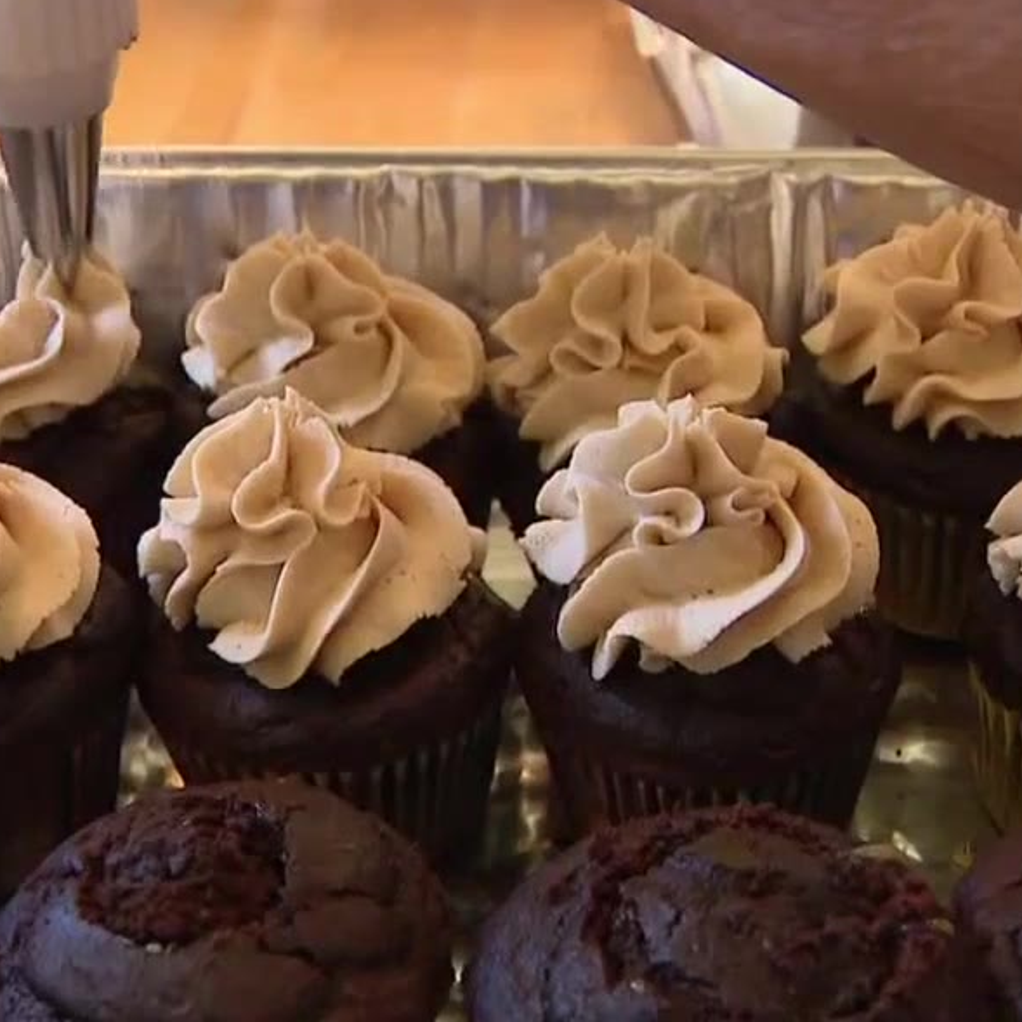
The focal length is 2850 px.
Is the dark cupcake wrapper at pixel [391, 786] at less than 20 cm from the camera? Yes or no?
no
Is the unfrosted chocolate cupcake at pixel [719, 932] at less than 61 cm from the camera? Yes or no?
yes
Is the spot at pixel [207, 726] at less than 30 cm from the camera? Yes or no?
no
